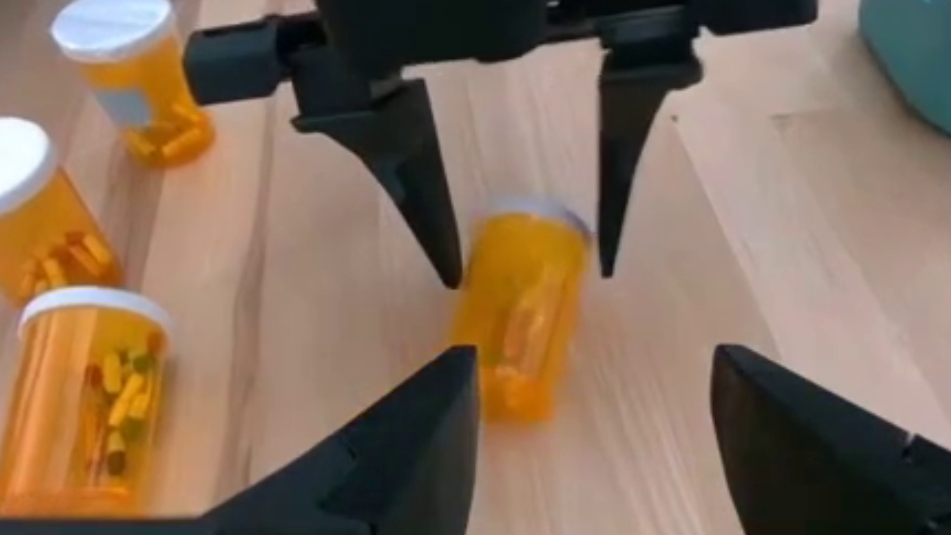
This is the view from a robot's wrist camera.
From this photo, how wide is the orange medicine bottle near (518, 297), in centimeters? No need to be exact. 4 centimeters
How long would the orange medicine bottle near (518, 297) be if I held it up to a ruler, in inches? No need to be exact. 3 inches
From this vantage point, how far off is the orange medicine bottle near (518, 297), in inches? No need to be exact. 9 inches
